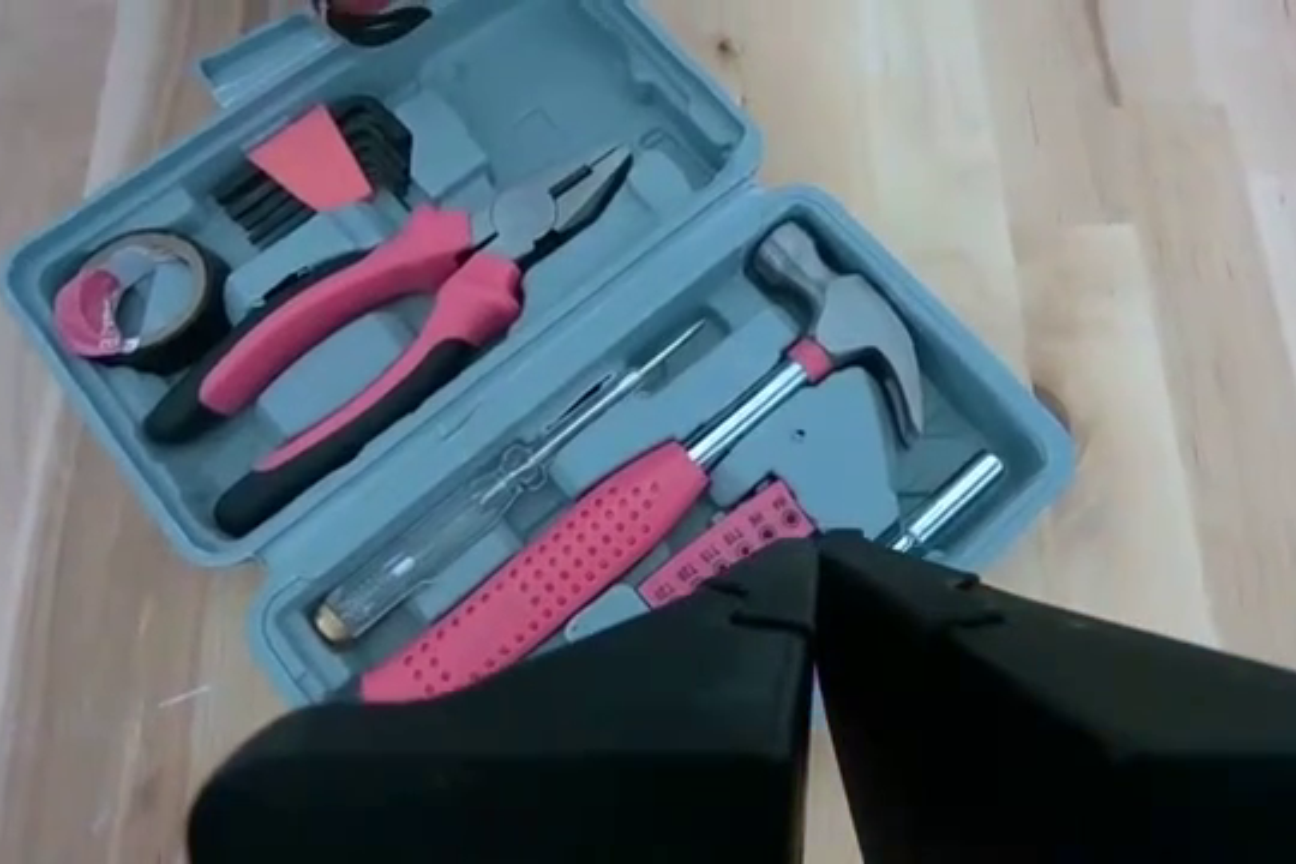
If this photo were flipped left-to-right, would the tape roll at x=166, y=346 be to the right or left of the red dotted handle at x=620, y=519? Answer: right
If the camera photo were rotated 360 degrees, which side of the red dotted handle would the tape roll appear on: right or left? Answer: left
